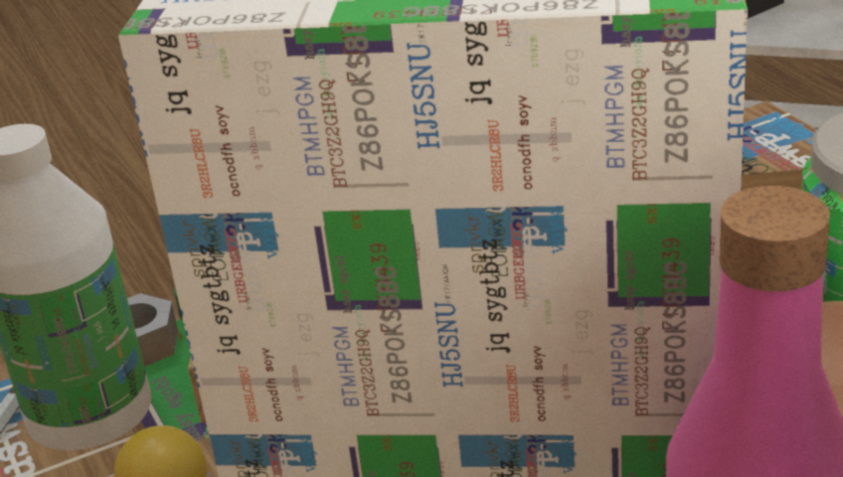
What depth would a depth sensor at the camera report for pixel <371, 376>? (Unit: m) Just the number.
0.479
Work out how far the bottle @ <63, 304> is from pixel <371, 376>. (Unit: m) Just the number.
0.228
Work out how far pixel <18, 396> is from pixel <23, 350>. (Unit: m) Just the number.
0.039
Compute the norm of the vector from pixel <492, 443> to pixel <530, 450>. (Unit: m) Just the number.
0.014
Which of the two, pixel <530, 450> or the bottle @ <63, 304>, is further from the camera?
bottle @ <63, 304>
